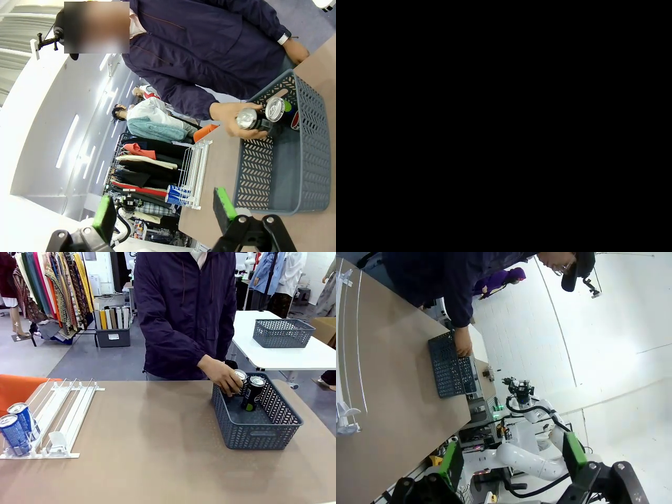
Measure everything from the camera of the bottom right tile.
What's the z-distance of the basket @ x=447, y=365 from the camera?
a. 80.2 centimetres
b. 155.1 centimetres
a

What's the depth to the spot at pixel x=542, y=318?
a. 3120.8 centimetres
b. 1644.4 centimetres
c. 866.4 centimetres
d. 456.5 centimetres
d

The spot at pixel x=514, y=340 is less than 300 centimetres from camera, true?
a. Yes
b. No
b

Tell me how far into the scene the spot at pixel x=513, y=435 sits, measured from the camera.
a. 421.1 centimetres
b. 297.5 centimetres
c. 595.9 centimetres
b

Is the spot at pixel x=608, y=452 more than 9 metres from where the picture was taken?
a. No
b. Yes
a

